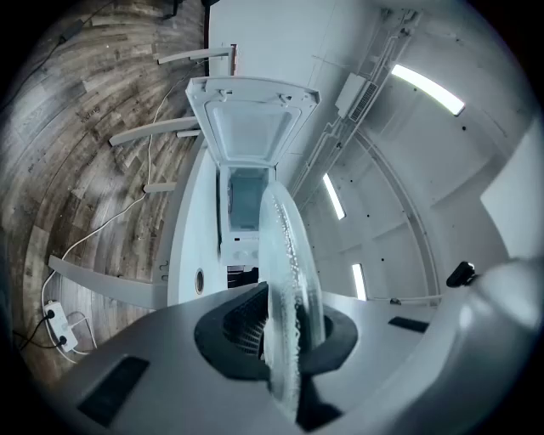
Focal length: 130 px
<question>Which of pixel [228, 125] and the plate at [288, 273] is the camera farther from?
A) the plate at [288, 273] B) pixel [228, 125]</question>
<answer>B) pixel [228, 125]</answer>
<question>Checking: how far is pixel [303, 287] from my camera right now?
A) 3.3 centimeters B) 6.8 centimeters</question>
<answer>B) 6.8 centimeters</answer>
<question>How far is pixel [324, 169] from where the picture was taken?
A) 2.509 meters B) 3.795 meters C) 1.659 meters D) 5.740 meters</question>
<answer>B) 3.795 meters</answer>
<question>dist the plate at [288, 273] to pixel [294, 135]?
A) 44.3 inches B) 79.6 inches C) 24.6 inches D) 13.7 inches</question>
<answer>D) 13.7 inches</answer>
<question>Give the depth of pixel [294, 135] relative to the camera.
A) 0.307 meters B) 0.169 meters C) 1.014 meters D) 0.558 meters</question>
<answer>A) 0.307 meters</answer>
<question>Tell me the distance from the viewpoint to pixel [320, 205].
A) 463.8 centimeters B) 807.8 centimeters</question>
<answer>A) 463.8 centimeters</answer>
